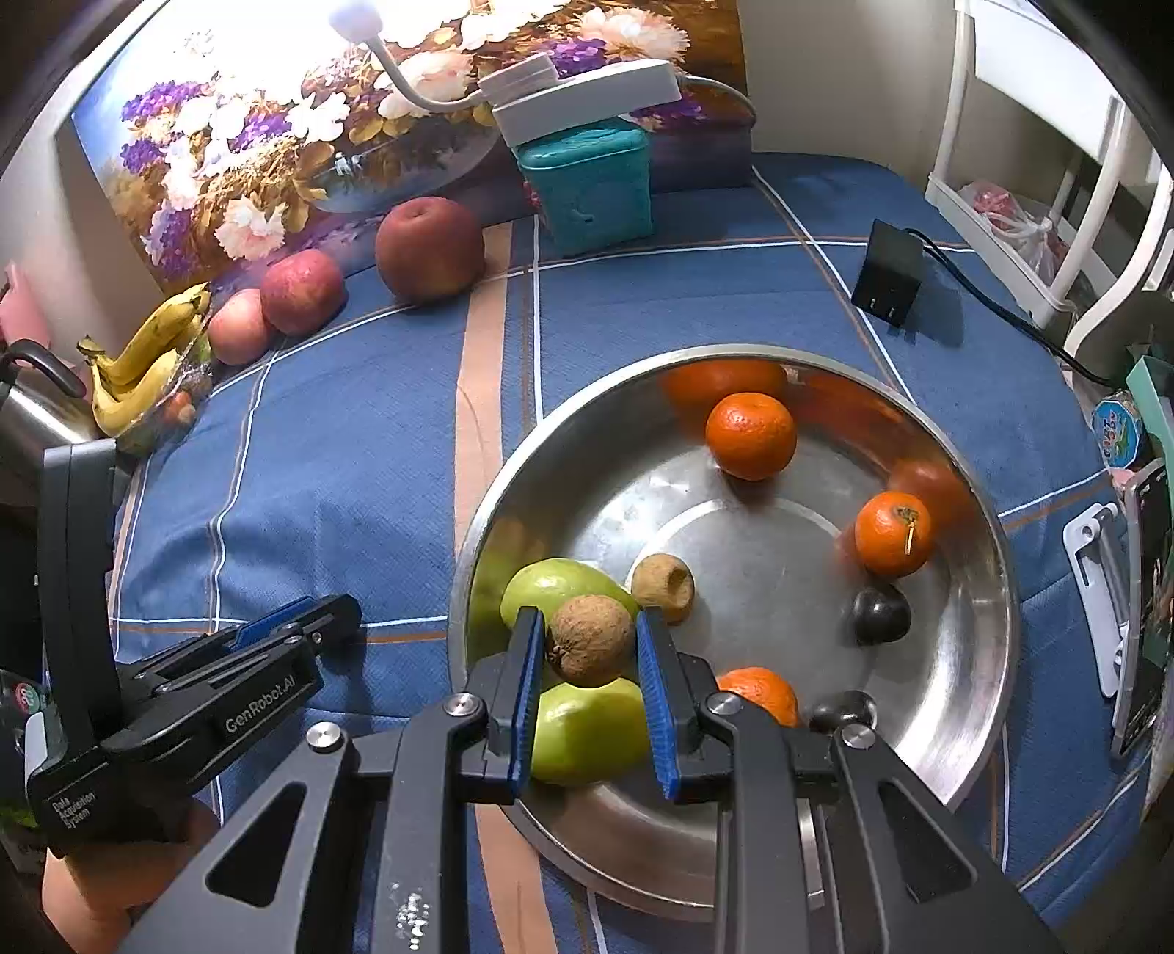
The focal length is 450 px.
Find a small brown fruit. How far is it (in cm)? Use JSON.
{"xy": [591, 641], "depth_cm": 11.4}
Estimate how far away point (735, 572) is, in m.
0.182
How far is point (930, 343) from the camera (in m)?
0.207
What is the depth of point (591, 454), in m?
0.197
